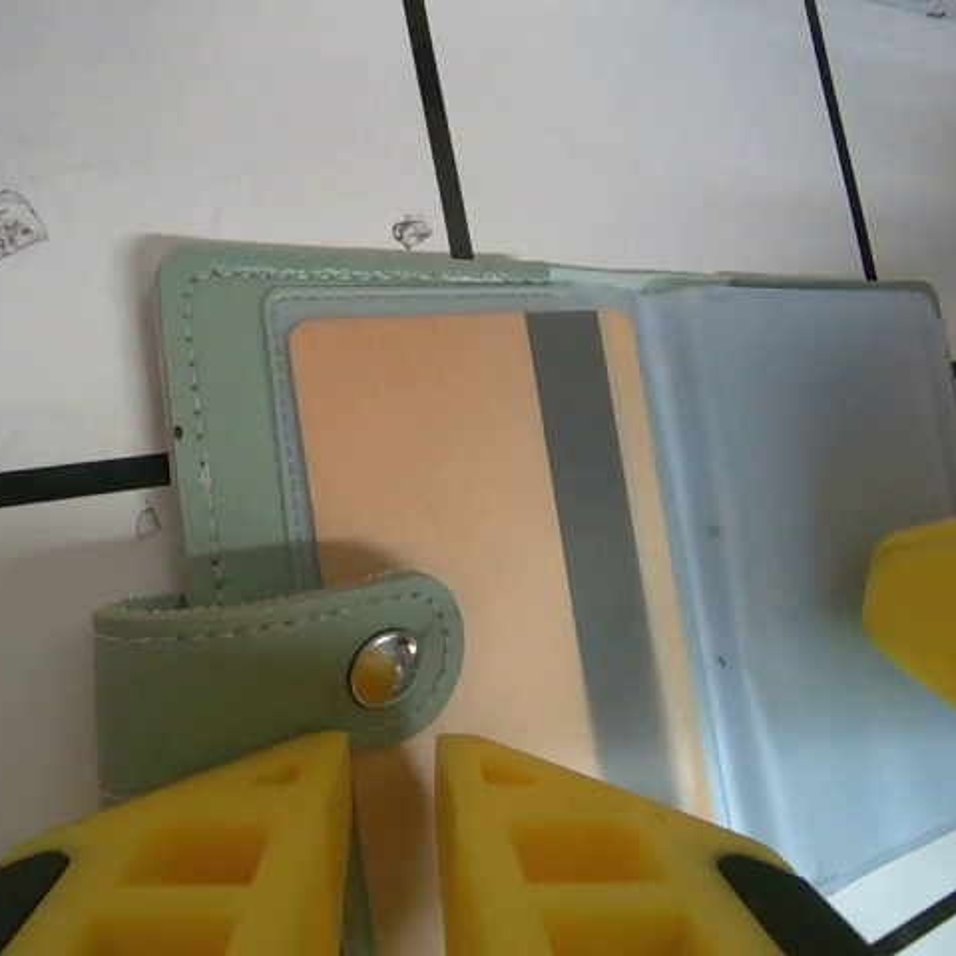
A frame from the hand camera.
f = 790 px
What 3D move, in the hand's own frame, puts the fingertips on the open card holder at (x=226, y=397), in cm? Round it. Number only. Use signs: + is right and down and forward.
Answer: -2, -4, 2
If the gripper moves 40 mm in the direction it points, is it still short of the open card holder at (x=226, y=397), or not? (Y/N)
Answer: N.
